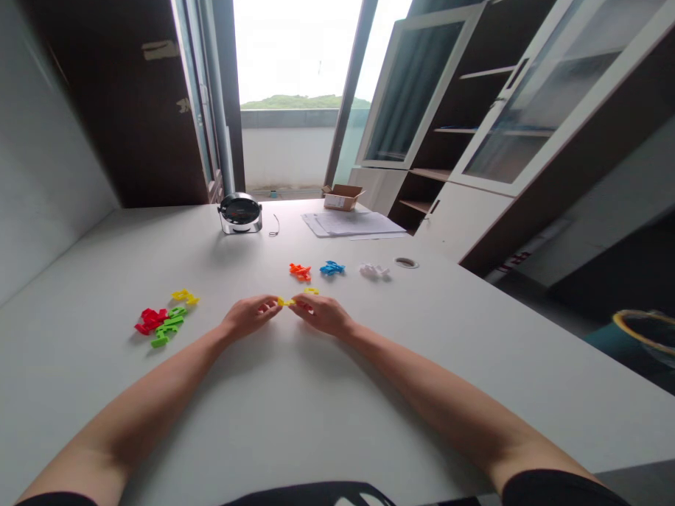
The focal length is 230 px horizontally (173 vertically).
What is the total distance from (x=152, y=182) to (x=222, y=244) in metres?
0.585

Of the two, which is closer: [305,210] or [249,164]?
[305,210]

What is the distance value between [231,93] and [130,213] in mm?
1388

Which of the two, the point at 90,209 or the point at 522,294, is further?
the point at 522,294

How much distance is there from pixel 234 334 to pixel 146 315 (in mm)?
220

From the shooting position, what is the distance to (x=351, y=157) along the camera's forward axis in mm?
2173

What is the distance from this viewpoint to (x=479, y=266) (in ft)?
6.301

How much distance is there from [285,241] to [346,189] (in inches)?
19.77

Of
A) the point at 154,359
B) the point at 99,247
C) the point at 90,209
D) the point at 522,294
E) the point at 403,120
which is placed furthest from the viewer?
the point at 522,294

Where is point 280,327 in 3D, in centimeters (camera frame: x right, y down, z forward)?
(-11.3, 20.2, 46.0)

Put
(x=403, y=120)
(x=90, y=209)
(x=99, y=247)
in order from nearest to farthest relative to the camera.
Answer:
(x=99, y=247), (x=90, y=209), (x=403, y=120)

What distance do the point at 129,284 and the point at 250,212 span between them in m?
0.487

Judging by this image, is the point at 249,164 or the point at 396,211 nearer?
the point at 396,211

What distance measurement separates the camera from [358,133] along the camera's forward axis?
2159 millimetres

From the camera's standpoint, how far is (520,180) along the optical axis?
153.2 cm

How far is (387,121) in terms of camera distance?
1.898 meters

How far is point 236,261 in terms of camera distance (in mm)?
642

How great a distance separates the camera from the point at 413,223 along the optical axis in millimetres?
2176

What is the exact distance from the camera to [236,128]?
1617 millimetres

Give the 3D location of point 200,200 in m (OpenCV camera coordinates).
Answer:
(-0.651, -0.348, 0.981)

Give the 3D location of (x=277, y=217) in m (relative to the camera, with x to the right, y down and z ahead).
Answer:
(-0.247, -0.203, 0.952)

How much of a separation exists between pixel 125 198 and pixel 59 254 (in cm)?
50.8

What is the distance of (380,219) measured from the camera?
1.075 m
